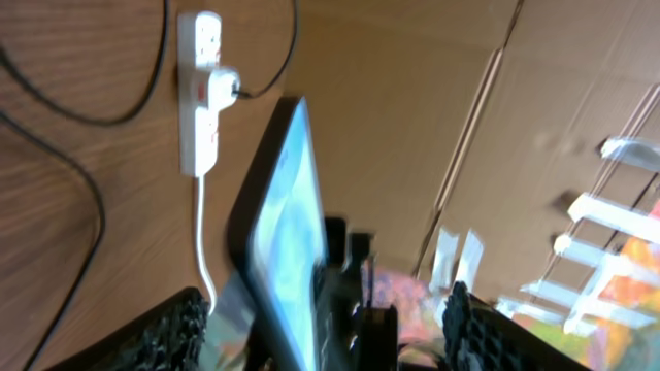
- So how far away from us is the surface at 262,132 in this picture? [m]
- The camera is 0.730 metres from the surface at 262,132.
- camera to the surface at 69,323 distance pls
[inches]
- It's roughly 13.4 inches from the lens.
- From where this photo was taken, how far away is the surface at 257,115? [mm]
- 681 millimetres.
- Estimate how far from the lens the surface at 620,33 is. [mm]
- Approximately 627 millimetres.
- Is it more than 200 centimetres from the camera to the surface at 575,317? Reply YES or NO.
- NO.
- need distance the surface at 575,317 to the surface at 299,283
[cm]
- Approximately 102.5 centimetres.
